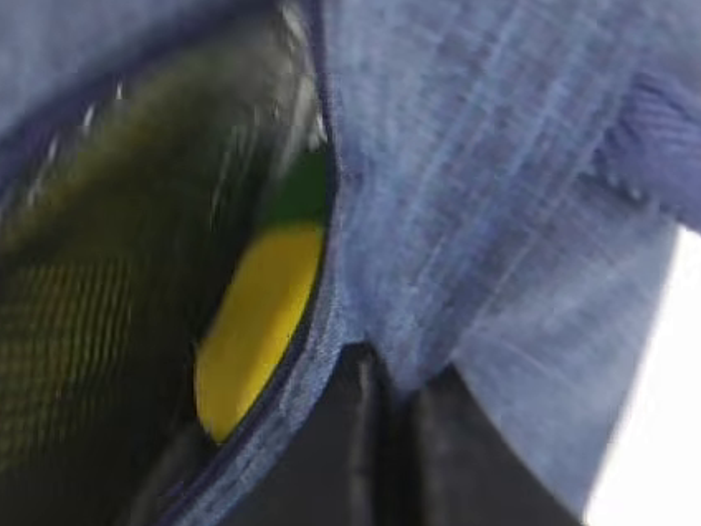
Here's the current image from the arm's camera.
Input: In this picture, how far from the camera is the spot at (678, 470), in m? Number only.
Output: 0.31
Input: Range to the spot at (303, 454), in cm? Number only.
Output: 9
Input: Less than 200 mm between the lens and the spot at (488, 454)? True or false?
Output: True.
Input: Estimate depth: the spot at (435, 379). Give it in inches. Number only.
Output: 4
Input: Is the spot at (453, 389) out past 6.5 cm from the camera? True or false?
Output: True.
